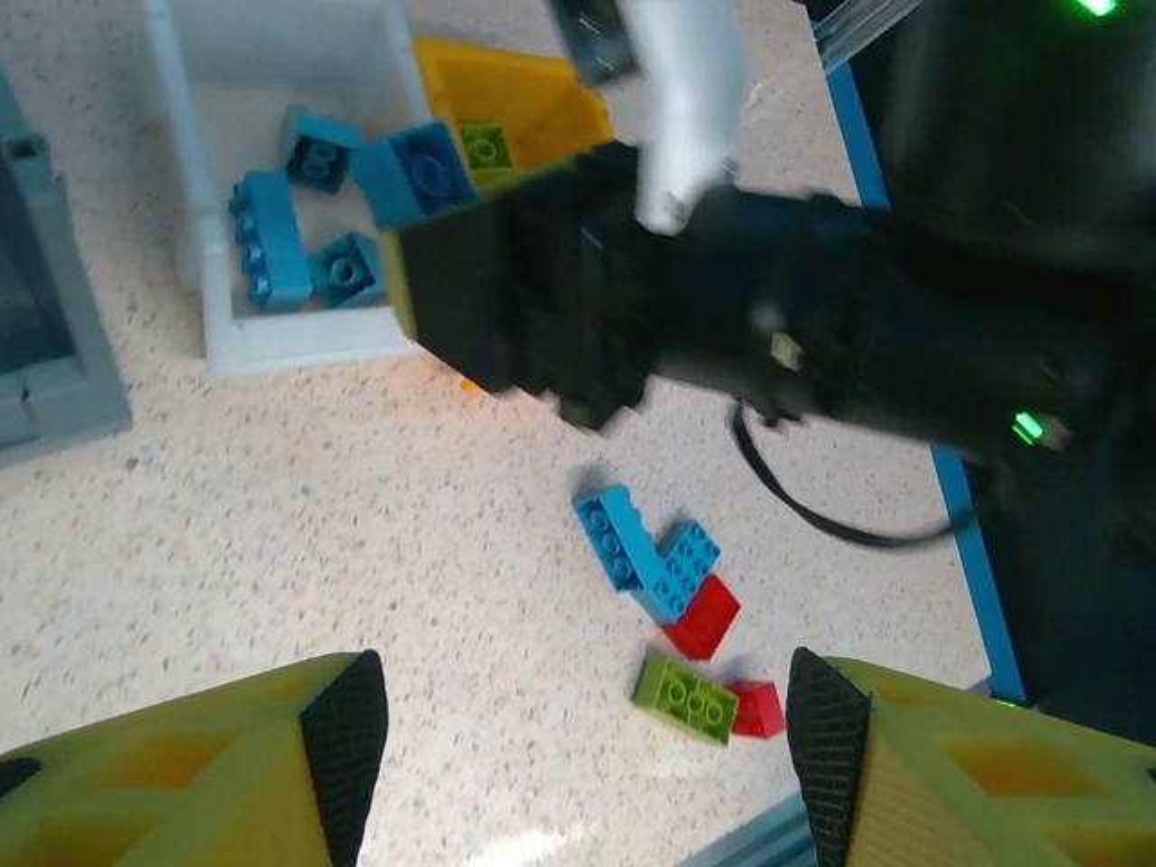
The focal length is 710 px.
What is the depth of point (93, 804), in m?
0.06
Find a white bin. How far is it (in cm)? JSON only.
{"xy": [235, 62], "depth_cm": 36.2}
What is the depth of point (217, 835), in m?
0.05
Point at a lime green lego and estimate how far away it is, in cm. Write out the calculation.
Location: (683, 699)
Edges: (675, 724), (700, 676)
Apparent size = sqrt((700 - 675)^2 + (724 - 676)^2) = 54 px
Real size: about 3.2 cm
Distance = focal length * real size / apparent size = 710 * 3.2 / 54 = 42.1 cm
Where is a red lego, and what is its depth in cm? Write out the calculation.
Location: (699, 631)
Edges: (680, 649), (730, 592)
Apparent size = sqrt((730 - 680)^2 + (649 - 592)^2) = 76 px
Real size: about 5.1 cm
Distance = focal length * real size / apparent size = 710 * 5.1 / 76 = 47.6 cm
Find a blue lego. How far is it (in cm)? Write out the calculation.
Location: (275, 266)
Edges: (243, 248), (299, 235)
Apparent size = sqrt((299 - 243)^2 + (248 - 235)^2) = 57 px
Real size: about 2.7 cm
Distance = focal length * real size / apparent size = 710 * 2.7 / 57 = 33.6 cm
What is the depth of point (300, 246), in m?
0.35
